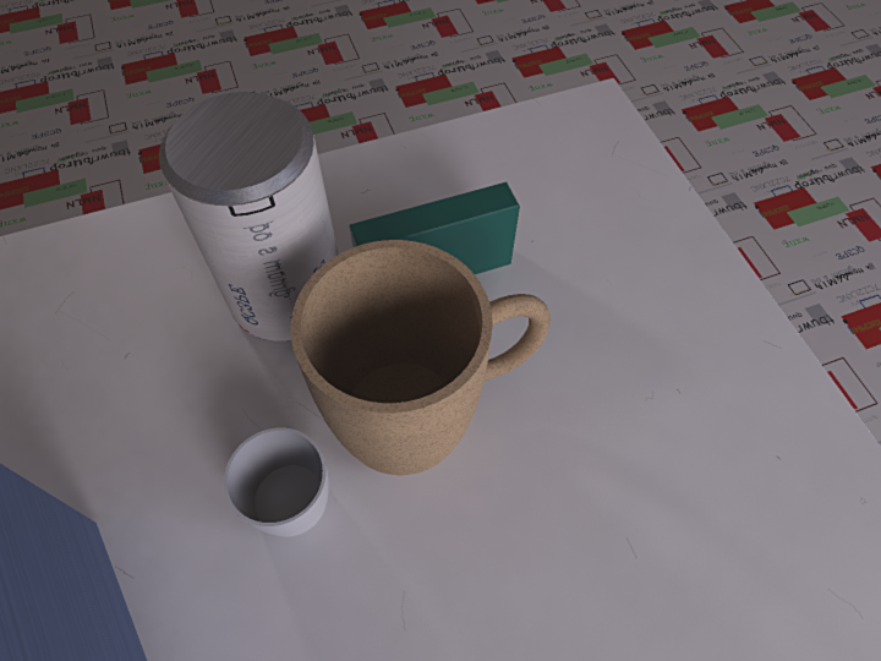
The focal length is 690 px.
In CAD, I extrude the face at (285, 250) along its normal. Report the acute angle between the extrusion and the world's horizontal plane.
roughly 0 degrees
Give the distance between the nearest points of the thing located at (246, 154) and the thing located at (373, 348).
roughly 27 mm
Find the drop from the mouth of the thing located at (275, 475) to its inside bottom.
roughly 35 mm
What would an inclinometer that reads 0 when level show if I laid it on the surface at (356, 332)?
roughly 85 degrees
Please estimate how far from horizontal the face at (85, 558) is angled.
roughly 90 degrees
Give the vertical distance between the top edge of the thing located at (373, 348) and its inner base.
roughly 94 mm
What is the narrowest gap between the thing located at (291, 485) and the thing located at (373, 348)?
roughly 9 mm
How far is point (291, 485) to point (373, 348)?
roughly 80 mm
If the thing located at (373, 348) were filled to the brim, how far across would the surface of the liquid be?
roughly 73 mm
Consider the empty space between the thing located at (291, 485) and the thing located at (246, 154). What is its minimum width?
roughly 65 mm
